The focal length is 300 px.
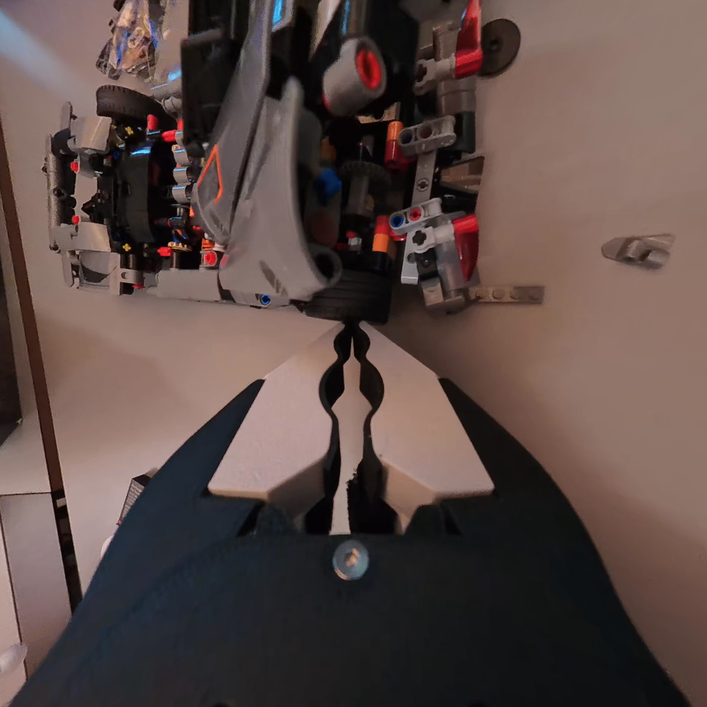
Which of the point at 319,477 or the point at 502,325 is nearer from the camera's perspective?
the point at 319,477

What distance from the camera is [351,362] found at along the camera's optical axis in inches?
7.09

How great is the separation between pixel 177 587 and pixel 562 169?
202mm

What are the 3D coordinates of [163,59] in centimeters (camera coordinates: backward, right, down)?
(-20.7, -13.3, -20.5)

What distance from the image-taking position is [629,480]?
0.453ft

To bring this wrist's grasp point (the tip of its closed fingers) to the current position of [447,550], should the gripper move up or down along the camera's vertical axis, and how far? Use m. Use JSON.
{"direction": "down", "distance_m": 0.049}

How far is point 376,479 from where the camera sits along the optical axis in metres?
0.072

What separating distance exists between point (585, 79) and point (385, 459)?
194mm

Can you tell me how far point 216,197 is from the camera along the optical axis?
86mm

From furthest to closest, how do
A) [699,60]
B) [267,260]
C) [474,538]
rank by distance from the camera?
1. [699,60]
2. [267,260]
3. [474,538]

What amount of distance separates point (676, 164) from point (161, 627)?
223mm

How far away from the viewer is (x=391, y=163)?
0.128m

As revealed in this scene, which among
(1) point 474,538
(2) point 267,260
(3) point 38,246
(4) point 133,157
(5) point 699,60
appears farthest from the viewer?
(3) point 38,246

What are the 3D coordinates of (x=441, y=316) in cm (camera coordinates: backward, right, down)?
(-16.2, 4.8, -2.0)

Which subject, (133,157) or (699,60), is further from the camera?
(133,157)

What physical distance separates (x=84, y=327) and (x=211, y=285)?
191 mm

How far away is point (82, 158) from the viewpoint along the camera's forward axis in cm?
17.3

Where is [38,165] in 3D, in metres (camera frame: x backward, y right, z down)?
(-0.263, -0.279, -0.167)

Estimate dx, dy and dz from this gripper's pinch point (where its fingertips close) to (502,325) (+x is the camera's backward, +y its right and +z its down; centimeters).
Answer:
(-0.1, 7.6, 0.1)

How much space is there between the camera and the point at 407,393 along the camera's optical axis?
89 millimetres

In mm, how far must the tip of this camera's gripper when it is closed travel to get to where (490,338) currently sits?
72

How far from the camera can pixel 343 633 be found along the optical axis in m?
0.041

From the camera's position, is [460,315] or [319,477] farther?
[460,315]

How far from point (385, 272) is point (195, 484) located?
0.344 feet

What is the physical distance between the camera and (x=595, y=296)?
14.0 centimetres

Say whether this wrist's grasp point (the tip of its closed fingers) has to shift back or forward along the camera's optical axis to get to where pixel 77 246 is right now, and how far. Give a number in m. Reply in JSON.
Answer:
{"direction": "forward", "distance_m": 0.026}

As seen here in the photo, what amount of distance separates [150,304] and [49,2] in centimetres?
27.5
